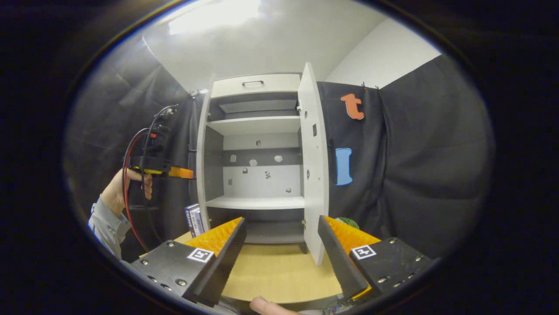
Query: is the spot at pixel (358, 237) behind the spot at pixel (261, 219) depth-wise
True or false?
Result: false
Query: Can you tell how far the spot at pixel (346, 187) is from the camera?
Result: Around 95.3 centimeters.
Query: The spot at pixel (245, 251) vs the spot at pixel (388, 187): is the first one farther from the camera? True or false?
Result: false
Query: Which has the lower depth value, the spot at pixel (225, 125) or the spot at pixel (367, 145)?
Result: It looks like the spot at pixel (225, 125) is nearer.
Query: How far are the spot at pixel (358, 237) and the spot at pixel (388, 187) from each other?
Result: Close to 110.4 centimeters.
